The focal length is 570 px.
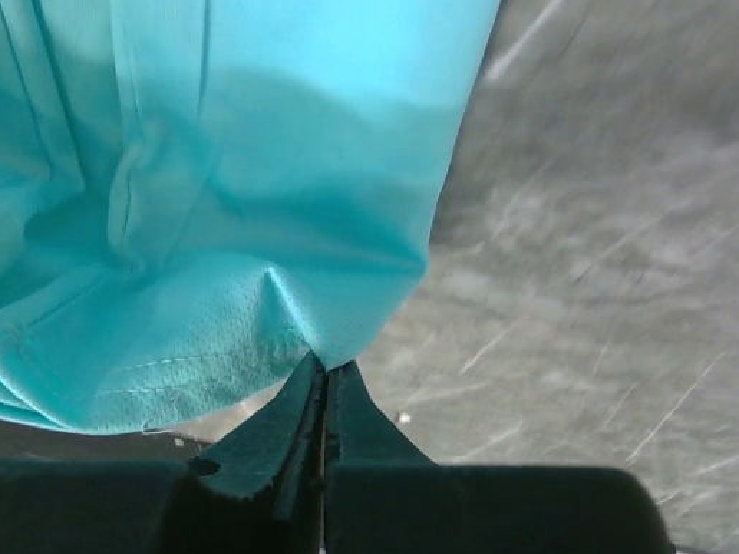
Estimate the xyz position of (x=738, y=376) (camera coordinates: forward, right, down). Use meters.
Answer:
(0.234, 0.152, 0.041)

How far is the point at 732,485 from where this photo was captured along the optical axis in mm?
290

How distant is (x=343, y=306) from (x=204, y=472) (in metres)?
0.080

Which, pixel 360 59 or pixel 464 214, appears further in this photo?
pixel 464 214

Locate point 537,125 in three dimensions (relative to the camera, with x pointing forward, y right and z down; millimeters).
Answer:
(172, 50, -45)

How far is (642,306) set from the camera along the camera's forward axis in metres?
0.216

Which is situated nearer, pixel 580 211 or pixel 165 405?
pixel 165 405

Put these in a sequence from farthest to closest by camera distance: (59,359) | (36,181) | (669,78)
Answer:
(36,181) > (669,78) > (59,359)

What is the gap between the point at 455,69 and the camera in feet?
0.522

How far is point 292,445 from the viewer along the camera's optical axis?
84mm

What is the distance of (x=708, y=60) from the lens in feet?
0.502

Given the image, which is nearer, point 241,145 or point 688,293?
point 241,145

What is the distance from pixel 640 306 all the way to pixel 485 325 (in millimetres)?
58

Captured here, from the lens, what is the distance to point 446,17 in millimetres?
150

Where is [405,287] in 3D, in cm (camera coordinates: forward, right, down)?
(18.5, 1.2, 0.4)

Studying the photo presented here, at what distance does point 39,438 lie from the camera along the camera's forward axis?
0.363 metres

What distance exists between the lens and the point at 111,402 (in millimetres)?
128

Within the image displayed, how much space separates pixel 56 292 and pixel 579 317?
0.183 metres

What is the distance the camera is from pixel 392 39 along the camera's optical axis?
156 millimetres

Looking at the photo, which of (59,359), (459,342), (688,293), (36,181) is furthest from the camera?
(459,342)

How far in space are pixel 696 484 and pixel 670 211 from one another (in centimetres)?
18.4

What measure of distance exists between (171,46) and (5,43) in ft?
0.176
